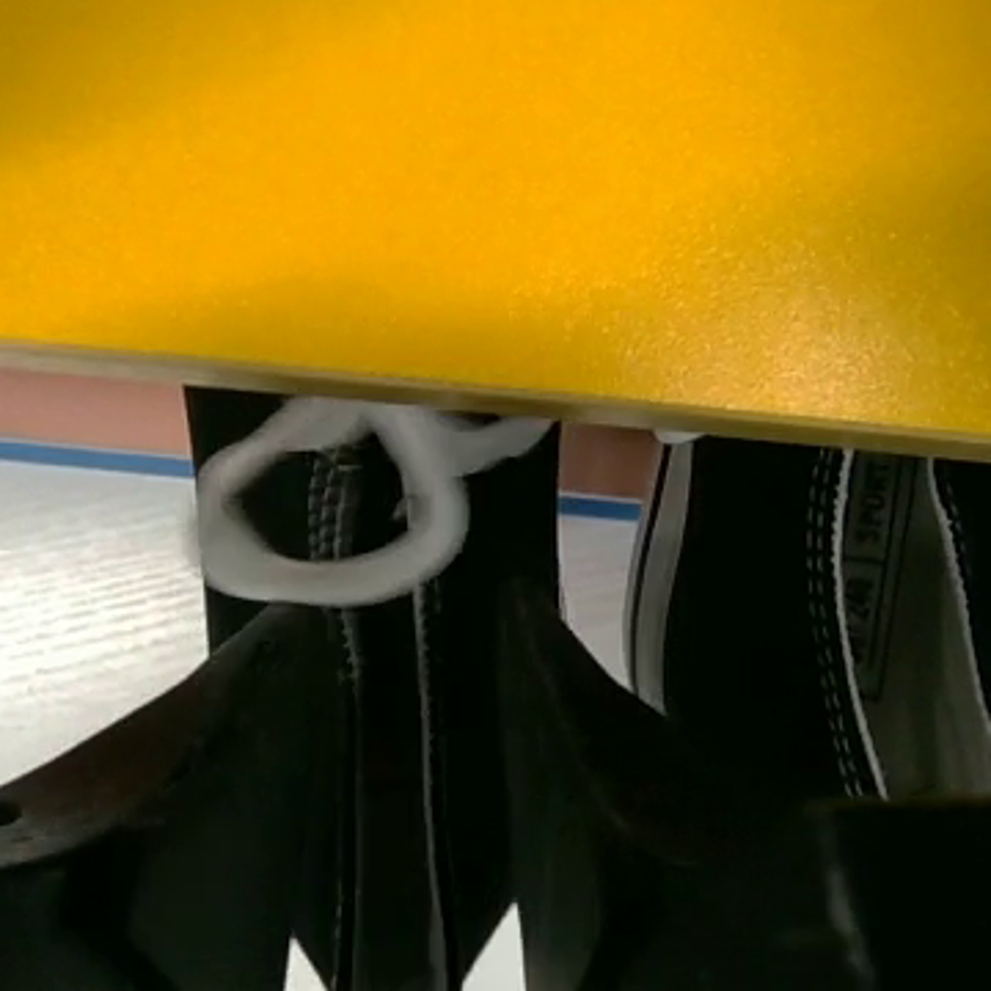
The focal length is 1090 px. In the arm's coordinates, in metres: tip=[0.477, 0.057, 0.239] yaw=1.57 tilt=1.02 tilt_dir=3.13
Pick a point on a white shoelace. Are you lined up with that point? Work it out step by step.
White shoelace: pixel (436, 450)
Going straight down, the gripper lands at: (407, 613)
Gap right in the picture ≈ 0.005 m
Gap up in the picture ≈ 0.019 m
Picture right, in the arm's axes = (cos(yaw), sin(yaw)) = (cos(1.57), sin(1.57)) = (0.001, 1.000)
Picture up, in the arm's axes = (-sin(yaw), cos(yaw)) = (-1.000, 0.001)
Move = gap right × picture right + gap up × picture up = 0.005 × (0.001, 1.000) + 0.019 × (-1.000, 0.001) = (-0.019, 0.005) m
Goal = tip + move = (0.477, 0.057) + (-0.019, 0.005) = (0.458, 0.062) m
Length of the move = √((-0.019)² + 0.005²) = 0.01965 m
Lined up (within 0.02 m)? 0.01965 < 0.02, so yes
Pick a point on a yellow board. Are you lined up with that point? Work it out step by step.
Yellow board: pixel (854, 122)
Going straight down, the gripper lands at: (407, 613)
Gap right in the picture ≈ 0.038 m
Gap up in the picture ≈ 0.037 m
Picture right, in the arm's axes = (cos(yaw), sin(yaw)) = (cos(1.57), sin(1.57)) = (0.001, 1.000)
Picture up, in the arm's axes = (-sin(yaw), cos(yaw)) = (-1.000, 0.001)
Move = gap right × picture right + gap up × picture up = 0.038 × (0.001, 1.000) + 0.037 × (-1.000, 0.001) = (-0.037, 0.038) m
Goal = tip + move = (0.477, 0.057) + (-0.037, 0.038) = (0.440, 0.095) m
Length of the move = √((-0.037)² + 0.038²) = 0.053 m
Lined up (within 0.02 m)? 0.053 ≥ 0.02, so no
